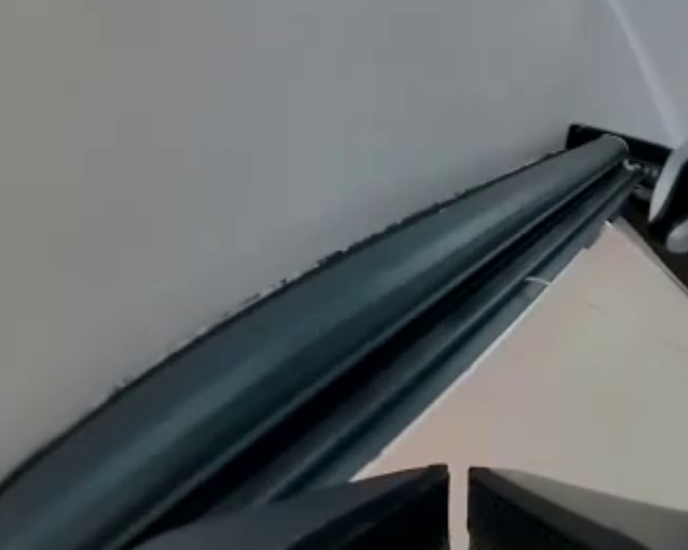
[INFO] estimated depth of the dark top rail at <308, 347>: 14.6 centimeters
[INFO] 3D dist the screen at <627, 393> to the dark top rail at <308, 347>: 33.3 centimeters
[INFO] distant one of pixel <551, 449>, pixel <644, 249>: pixel <644, 249>
